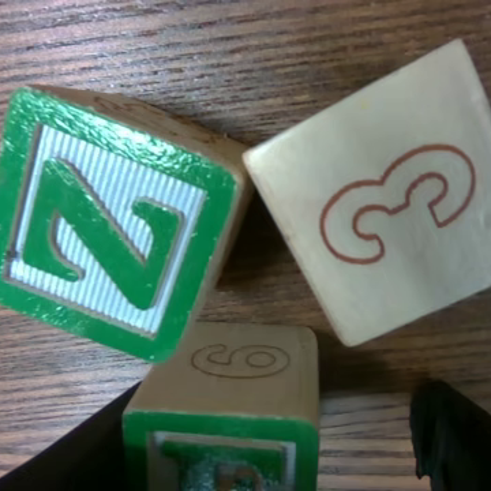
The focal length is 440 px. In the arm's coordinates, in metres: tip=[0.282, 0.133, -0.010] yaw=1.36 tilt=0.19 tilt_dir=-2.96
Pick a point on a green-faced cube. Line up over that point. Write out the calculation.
Green-faced cube: at (119, 190)
Spot straight below the gripper: (293, 393)
Gap right in the picture ≈ -0.021 m
Gap up in the picture ≈ 0.050 m
Picture right, in the arm's axes = (cos(yaw), sin(yaw)) = (cos(1.36), sin(1.36)) = (0.209, 0.978)
Picture up, in the arm's axes = (-sin(yaw), cos(yaw)) = (-0.978, 0.209)
Move = gap right × picture right + gap up × picture up = -0.021 × (0.209, 0.978) + 0.050 × (-0.978, 0.209) = (-0.053, -0.010) m
Goal = tip + move = (0.282, 0.133) + (-0.053, -0.010) = (0.229, 0.123) m
Length of the move = √((-0.053)² + (-0.010)²) = 0.054 m
Lined up before moving (within 0.02 m)? 0.054 ≥ 0.02, so no
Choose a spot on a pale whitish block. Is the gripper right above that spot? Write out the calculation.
Pale whitish block: at (385, 177)
Spot straight below the gripper: (293, 393)
Gap right in the picture ≈ 0.012 m
Gap up in the picture ≈ 0.052 m
Picture right, in the arm's axes = (cos(yaw), sin(yaw)) = (cos(1.36), sin(1.36)) = (0.209, 0.978)
Picture up, in the arm's axes = (-sin(yaw), cos(yaw)) = (-0.978, 0.209)
Move = gap right × picture right + gap up × picture up = 0.012 × (0.209, 0.978) + 0.052 × (-0.978, 0.209) = (-0.048, 0.023) m
Goal = tip + move = (0.282, 0.133) + (-0.048, 0.023) = (0.234, 0.156) m
Length of the move = √((-0.048)² + 0.023²) = 0.053 m
Lined up (within 0.02 m)? 0.053 ≥ 0.02, so no
